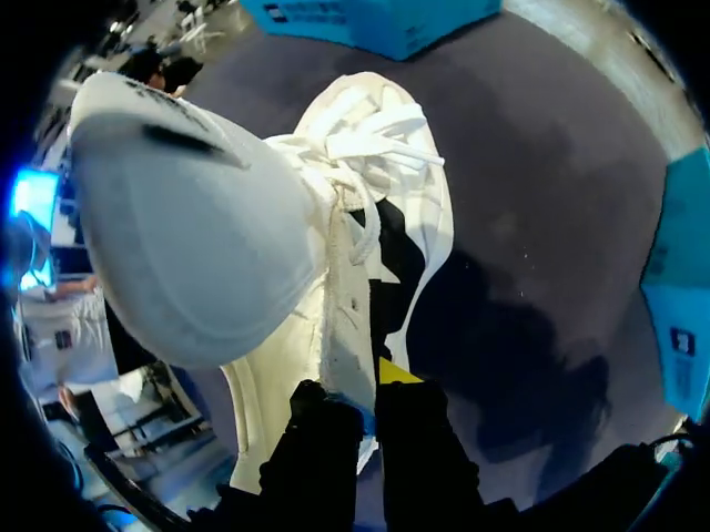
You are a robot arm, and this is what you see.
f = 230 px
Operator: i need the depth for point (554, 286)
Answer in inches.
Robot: Around 7.0 inches
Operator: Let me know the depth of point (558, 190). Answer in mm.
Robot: Around 172 millimeters
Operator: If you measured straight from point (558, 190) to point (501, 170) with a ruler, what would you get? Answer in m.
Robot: Around 0.069 meters
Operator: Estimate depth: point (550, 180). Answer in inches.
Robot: Around 6.8 inches
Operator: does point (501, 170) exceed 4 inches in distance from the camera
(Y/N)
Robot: Y
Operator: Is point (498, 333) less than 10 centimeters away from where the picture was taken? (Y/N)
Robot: N
